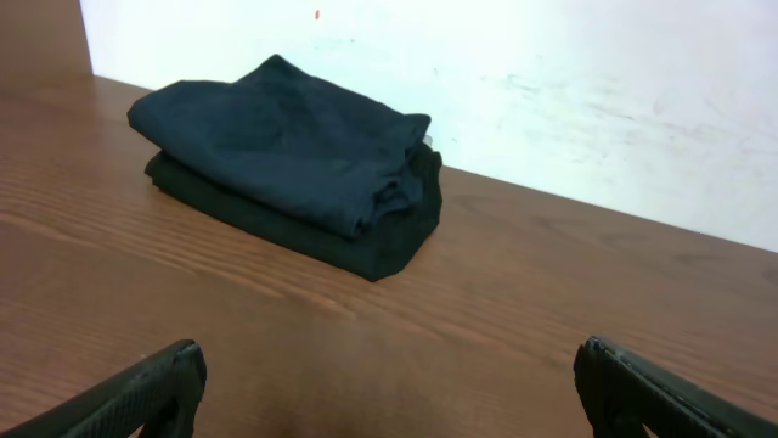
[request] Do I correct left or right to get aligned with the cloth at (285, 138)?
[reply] left
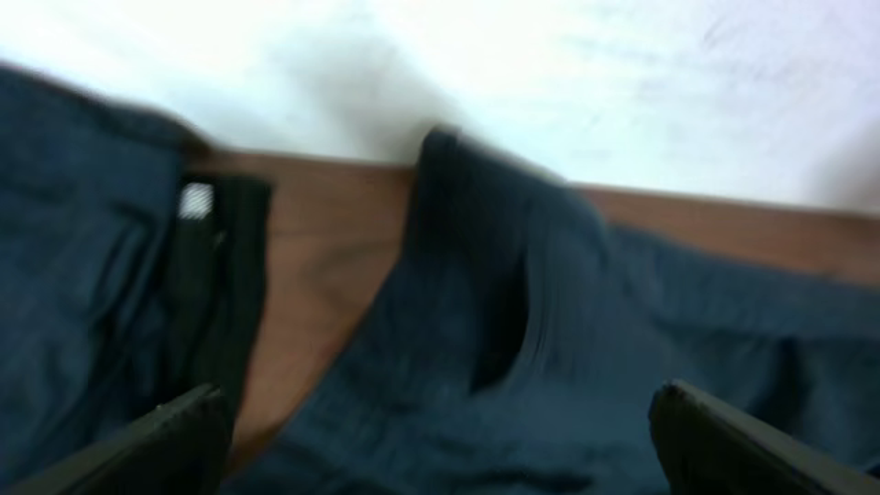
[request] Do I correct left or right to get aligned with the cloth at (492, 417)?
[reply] right
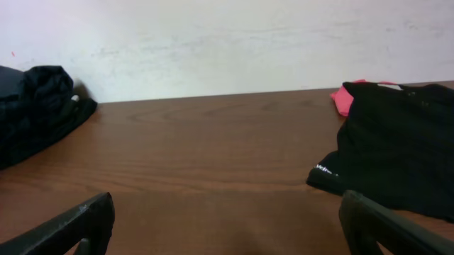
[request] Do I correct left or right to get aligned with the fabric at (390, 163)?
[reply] right
